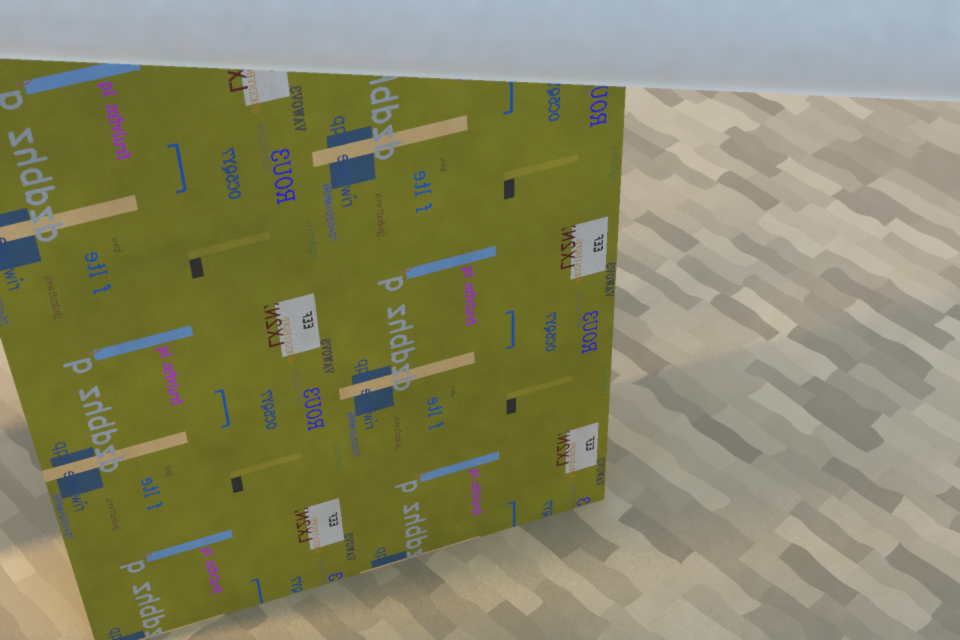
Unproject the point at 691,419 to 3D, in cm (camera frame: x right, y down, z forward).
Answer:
(8.9, 4.2, 69.6)

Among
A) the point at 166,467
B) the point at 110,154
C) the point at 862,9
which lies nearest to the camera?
the point at 862,9

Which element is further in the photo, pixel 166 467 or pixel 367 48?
pixel 166 467

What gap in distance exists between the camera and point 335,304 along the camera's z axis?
21.29 inches

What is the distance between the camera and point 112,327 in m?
0.514

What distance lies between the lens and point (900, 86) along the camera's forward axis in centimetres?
33.7

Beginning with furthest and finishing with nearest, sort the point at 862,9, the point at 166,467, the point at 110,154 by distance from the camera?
the point at 166,467 → the point at 110,154 → the point at 862,9

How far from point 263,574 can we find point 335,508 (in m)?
0.040

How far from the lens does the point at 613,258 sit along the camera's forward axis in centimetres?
57.3

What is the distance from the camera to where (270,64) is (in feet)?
1.071

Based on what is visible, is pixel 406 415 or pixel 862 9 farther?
pixel 406 415

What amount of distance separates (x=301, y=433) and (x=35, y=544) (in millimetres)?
147

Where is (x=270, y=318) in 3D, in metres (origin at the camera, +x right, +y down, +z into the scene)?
(-0.068, 0.000, 0.535)

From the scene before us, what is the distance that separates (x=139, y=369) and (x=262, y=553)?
0.367 ft

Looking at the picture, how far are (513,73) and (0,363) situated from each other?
0.457 metres

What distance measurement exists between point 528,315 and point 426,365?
0.040m

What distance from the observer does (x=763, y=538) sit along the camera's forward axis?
65.0 centimetres

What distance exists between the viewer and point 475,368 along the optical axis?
58.6cm

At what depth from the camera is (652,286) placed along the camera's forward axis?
75.5 cm

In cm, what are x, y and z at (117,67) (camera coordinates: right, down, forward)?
(-9.9, -6.9, 45.3)

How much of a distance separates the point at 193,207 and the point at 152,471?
0.368 ft

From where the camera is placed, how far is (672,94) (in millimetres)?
858
